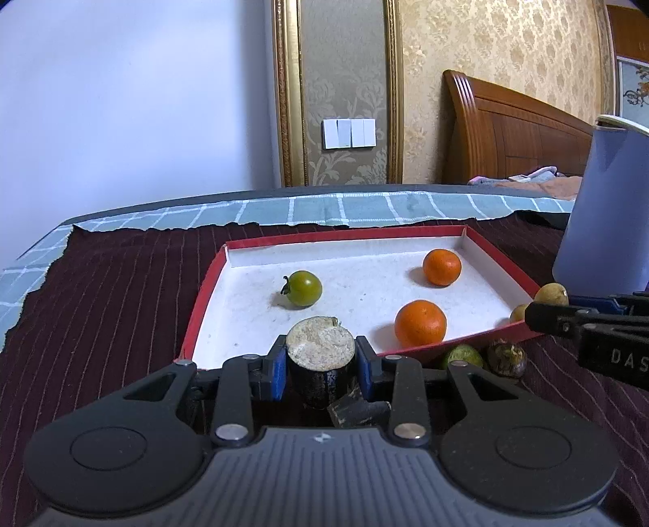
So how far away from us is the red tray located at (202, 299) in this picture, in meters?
0.259
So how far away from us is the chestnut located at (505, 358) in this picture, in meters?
0.196
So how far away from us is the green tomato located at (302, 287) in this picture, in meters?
0.281
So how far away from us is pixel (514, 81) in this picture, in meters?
1.022
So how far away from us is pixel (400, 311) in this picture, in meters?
0.236
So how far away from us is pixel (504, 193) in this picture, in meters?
0.620
